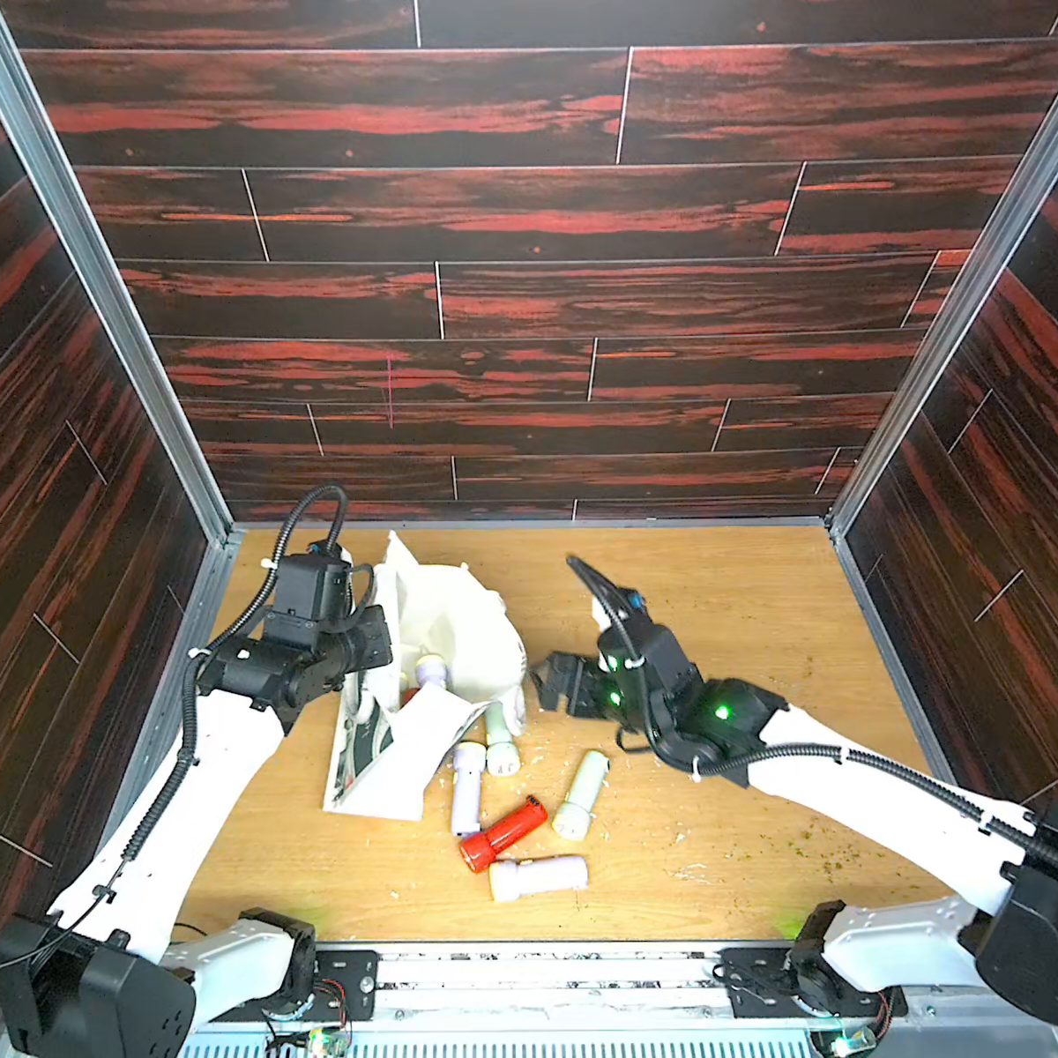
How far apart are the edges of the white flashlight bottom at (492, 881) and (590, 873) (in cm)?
12.3
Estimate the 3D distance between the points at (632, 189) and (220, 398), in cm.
66.8
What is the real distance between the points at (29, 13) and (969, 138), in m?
1.06
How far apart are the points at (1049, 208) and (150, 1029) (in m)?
1.22
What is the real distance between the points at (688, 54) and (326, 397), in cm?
64.1
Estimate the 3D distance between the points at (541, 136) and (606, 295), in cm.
21.7
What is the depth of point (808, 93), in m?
0.72
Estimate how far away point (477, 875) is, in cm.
81.6
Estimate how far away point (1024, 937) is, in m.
0.41
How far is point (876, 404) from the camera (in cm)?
105.3
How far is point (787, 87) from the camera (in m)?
0.72
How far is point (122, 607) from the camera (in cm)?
94.2
